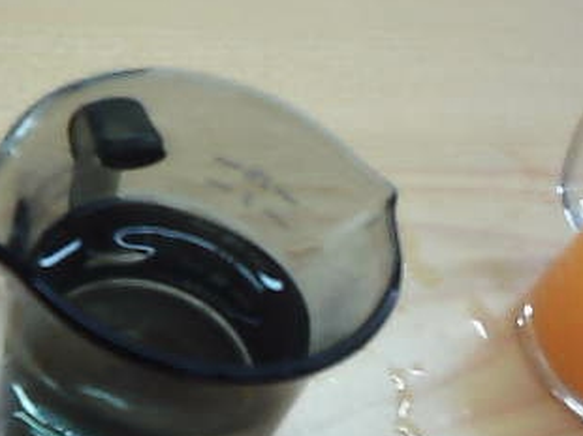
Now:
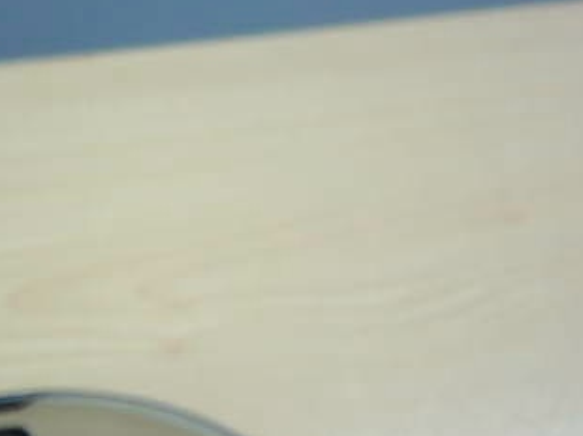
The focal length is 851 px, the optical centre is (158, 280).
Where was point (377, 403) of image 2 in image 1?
[363, 22]
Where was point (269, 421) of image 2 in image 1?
[257, 16]
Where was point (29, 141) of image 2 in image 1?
out of view
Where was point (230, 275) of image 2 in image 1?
out of view
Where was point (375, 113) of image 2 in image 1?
out of view
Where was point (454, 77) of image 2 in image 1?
out of view
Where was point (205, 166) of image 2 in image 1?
out of view
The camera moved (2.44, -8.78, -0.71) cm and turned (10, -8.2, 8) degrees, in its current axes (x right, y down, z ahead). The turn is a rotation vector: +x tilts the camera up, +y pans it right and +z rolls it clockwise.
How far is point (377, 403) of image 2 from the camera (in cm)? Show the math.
Same point in image 1: (363, 22)
Lens distortion: small
Corrected for the turn = (363, 22) rotated by (-10, 8.2, -8) degrees = (458, 136)
Parallax in y = 136 - 403 = -267 px
Pixels from centre = 136 - 280 = -144 px
Depth = (focal length · move down - pixels from centre · move ahead) / parallax = (851 · (-8.78) - (-144) · (-0.71)) / (-267) = (-7471.78 - 102.24) / (-267) = -7574.02 / (-267) = 28.4 cm
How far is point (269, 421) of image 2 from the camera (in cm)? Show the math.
Same point in image 1: (257, 16)
Lens distortion: small
Corrected for the turn = (257, 16) rotated by (-10, 8.2, -8) degrees = (349, 148)
Parallax in y = 148 - 421 = -273 px
Pixels from centre = 148 - 280 = -132 px
Depth = (focal length · move down - pixels from centre · move ahead) / parallax = (851 · (-8.78) - (-132) · (-0.71)) / (-273) = (-7471.78 - 93.72) / (-273) = -7565.5 / (-273) = 27.7 cm
